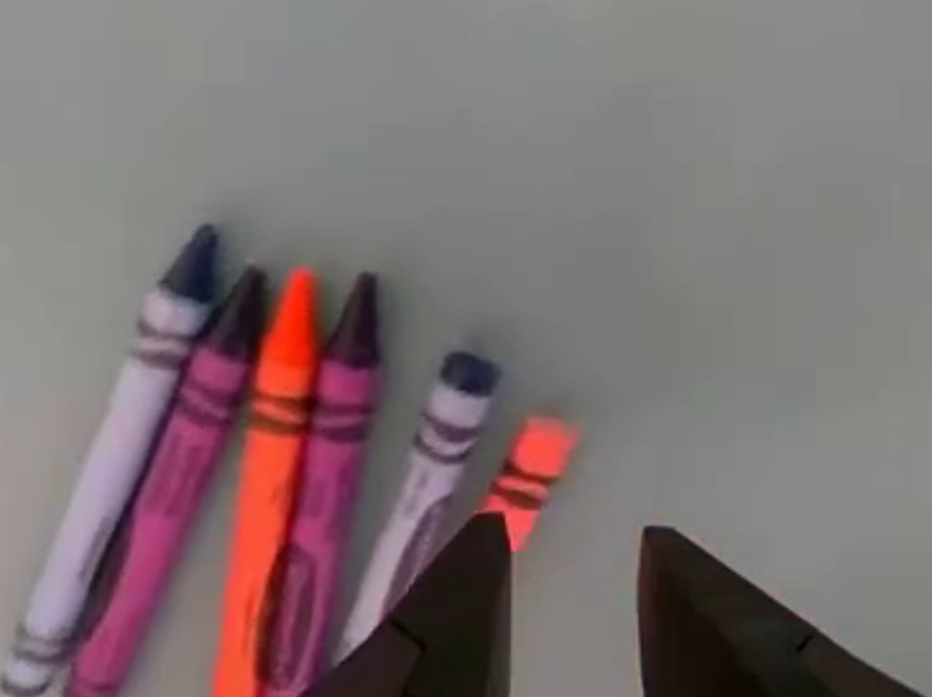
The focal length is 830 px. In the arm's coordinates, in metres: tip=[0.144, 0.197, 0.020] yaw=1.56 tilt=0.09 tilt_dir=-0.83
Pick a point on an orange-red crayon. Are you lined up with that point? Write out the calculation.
Orange-red crayon: pixel (537, 453)
Where the gripper would land: (583, 485)
Offset right in the picture ~ -0.007 m
Offset up in the picture ~ 0.008 m
Picture right, in the arm's axes = (cos(yaw), sin(yaw)) = (cos(1.56), sin(1.56)) = (0.011, 1.000)
Picture up, in the arm's axes = (-sin(yaw), cos(yaw)) = (-1.000, 0.011)
Move = offset right * picture right + offset up * picture up = -0.007 * (0.011, 1.000) + 0.008 * (-1.000, 0.011) = (-0.008, -0.007) m
Target = tip + move = (0.144, 0.197) + (-0.008, -0.007) = (0.136, 0.190) m
Distance to move = sqrt((-0.008)**2 + (-0.007)**2) = 0.011 m
Lined up (within 0.02 m)? 0.011 < 0.02, so yes
